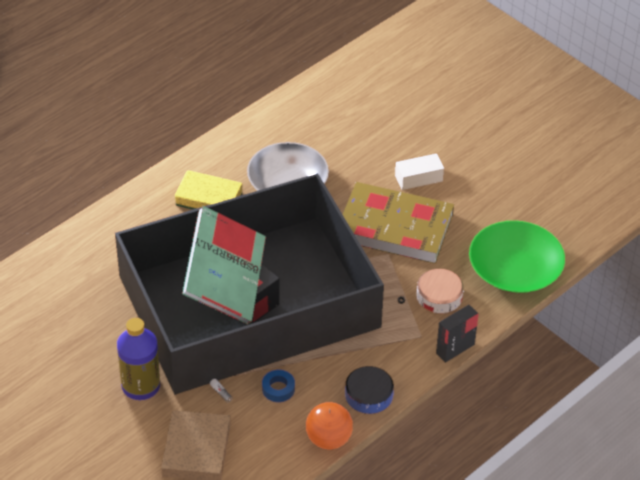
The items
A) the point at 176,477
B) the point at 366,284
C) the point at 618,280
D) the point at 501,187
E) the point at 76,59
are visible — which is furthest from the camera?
the point at 76,59

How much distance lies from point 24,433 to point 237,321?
1.439ft

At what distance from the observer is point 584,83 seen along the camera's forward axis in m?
3.731

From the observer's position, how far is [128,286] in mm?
3293

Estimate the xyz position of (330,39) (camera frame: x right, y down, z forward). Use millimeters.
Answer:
(30, -566, 5094)

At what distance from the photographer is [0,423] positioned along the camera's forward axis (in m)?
3.127

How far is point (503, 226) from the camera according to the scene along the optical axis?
3.417 metres

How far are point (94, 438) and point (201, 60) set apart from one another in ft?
6.879

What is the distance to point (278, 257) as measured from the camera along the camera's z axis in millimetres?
3388

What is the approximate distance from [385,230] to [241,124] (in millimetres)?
424

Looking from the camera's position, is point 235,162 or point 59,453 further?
point 235,162

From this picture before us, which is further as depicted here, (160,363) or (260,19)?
(260,19)

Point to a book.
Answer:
(398, 221)

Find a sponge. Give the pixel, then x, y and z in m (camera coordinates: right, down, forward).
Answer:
[205,190], at (-0.220, -0.095, 3.471)

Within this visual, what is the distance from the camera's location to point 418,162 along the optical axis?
351.9 centimetres

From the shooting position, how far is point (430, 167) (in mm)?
3510

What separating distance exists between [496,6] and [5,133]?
155.2 cm

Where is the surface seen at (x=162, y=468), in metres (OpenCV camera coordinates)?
(-0.265, 0.385, 3.037)

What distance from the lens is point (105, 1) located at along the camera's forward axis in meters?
5.193
